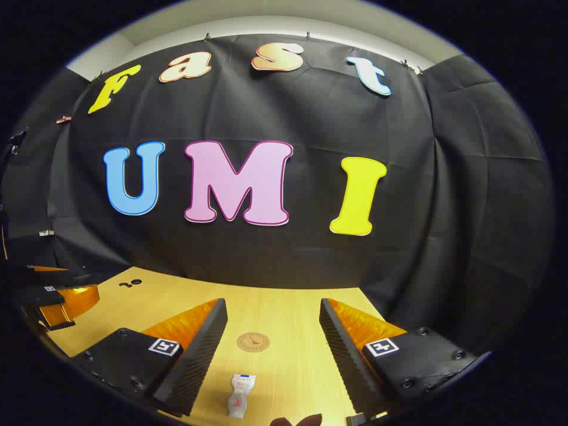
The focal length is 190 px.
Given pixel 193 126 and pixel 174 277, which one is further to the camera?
pixel 174 277

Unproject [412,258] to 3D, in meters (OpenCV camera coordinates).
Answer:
(0.565, 0.217, 0.680)

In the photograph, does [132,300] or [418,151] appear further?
[418,151]

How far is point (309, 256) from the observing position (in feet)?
2.20

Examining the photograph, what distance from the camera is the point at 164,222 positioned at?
616mm

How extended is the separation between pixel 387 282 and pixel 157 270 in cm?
104.1

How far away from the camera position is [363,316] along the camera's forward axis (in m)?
0.10

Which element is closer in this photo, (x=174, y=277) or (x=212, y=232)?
(x=212, y=232)

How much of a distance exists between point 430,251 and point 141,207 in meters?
1.18

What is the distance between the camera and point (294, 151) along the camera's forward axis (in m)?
0.59

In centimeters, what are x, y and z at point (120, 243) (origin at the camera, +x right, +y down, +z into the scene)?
(-75.1, 15.4, 63.5)

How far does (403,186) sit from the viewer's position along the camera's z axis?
2.036 feet

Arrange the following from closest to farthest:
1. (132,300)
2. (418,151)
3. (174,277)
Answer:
(132,300), (418,151), (174,277)

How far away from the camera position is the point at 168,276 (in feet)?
2.33

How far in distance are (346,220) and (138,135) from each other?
0.86m

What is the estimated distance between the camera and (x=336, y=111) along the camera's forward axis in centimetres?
55.6

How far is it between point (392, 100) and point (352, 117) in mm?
237

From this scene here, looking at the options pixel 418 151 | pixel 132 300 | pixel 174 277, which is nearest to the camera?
pixel 132 300

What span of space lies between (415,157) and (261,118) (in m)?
0.60

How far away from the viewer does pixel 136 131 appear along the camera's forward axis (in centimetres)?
50.5

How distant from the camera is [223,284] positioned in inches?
28.18

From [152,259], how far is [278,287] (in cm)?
56.6

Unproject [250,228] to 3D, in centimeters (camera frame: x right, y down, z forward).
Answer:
(-11.2, 6.0, 63.4)
